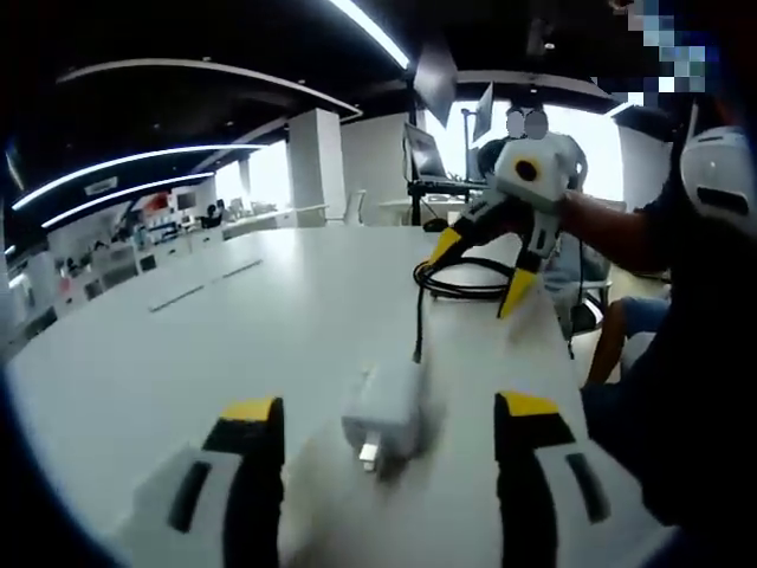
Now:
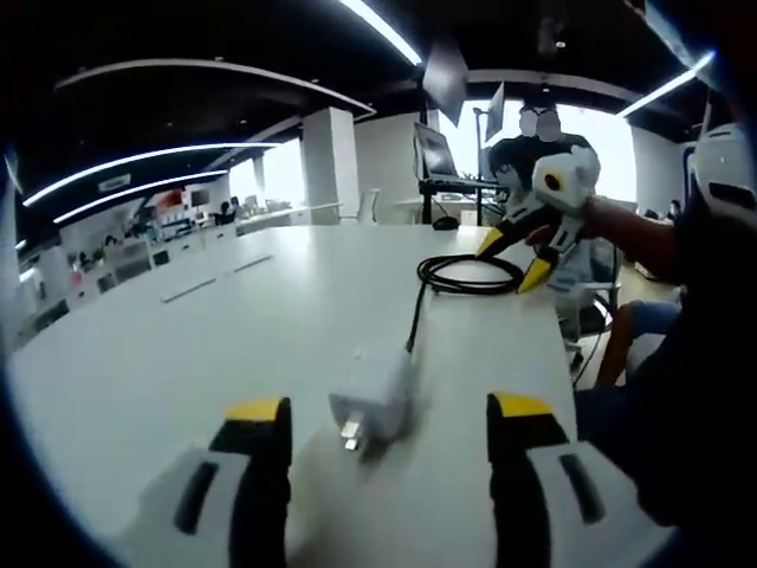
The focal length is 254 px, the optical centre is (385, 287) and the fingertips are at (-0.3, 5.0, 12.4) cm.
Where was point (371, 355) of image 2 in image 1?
[382, 372]
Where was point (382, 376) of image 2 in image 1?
[396, 394]
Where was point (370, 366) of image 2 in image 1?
[382, 384]
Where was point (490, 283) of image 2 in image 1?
[489, 287]
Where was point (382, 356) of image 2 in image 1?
[393, 373]
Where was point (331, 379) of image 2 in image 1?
[335, 389]
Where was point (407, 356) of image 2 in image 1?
[417, 369]
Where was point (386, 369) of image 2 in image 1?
[399, 386]
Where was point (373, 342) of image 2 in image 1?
[376, 352]
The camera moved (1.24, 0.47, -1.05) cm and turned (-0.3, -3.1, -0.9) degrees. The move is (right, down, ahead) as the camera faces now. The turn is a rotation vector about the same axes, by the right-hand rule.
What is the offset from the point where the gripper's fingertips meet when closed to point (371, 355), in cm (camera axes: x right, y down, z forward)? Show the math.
Same point in image 1: (382, 372)
Lens distortion: small
Without the rotation = (382, 372) rotated by (0.3, 3.1, 0.9) degrees = (394, 371)
Shift in x = 394 - 371 = 23 px
Pixels from centre = 394 - 385 = 9 px
Depth = (focal length · move right - pixels from centre · move ahead) / shift = (254 · 1.24 - 9 · (-1.05)) / 23 = (314.96 - (-9.45)) / 23 = 324.41 / 23 = 14.1 cm
Right of the camera = (x - centre x) · depth / focal length = (371 - 385) · 14.1 / 254 = -0.8 cm
Down from the camera = (y - centre y) · depth / focal length = (355 - 287) · 14.1 / 254 = 3.8 cm
From the fingertips = (right, down, depth) - fingertips = (-0.8, 3.8, 14.1) - (-0.3, 5.0, 12.4) = (-0.5, -1.2, 1.7) cm
Between the fingers? no
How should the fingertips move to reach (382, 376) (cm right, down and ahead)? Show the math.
Same point in image 1: (396, 394)
Lens distortion: small
Without the rotation = (396, 394) rotated by (0.3, 3.1, 0.9) degrees = (408, 393)
Shift in x = 408 - 382 = 26 px
Pixels from centre = 408 - 385 = 23 px
Depth = (focal length · move right - pixels from centre · move ahead) / shift = (254 · 1.24 - 23 · (-1.05)) / 26 = (314.96 - (-24.15)) / 26 = 339.11 / 26 = 13.0 cm
Right of the camera ≈ -0.1 cm
Down from the camera ≈ 4.8 cm
From the fingertips = (right, down, depth) - fingertips = (-0.1, 4.8, 13.0) - (-0.3, 5.0, 12.4) = (0.2, -0.2, 0.6) cm
Between the fingers? maybe
